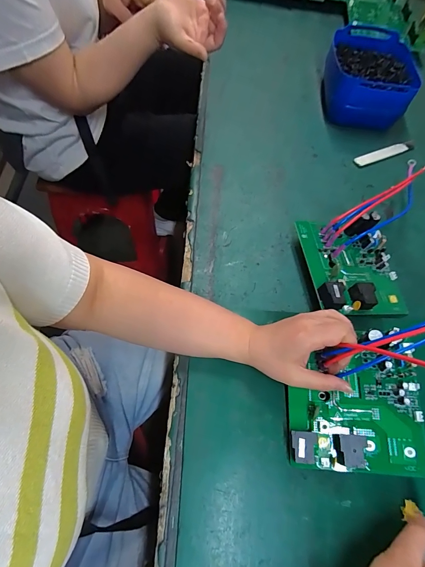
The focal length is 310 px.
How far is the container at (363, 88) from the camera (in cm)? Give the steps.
Edge pixels: (373, 26), (373, 130)
Real size: about 20.5 cm
Size in pixels = 130 - 26 = 104 px
Distance from the camera = focal length * real size / size in pixels = 310 * 20.5 / 104 = 61.1 cm
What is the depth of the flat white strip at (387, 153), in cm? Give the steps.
Edge pixels: (354, 164), (412, 143)
Real size: about 11.4 cm
Size in pixels = sqrt((412 - 354)^2 + (164 - 143)^2) = 62 px
Distance from the camera = focal length * real size / size in pixels = 310 * 11.4 / 62 = 57.0 cm
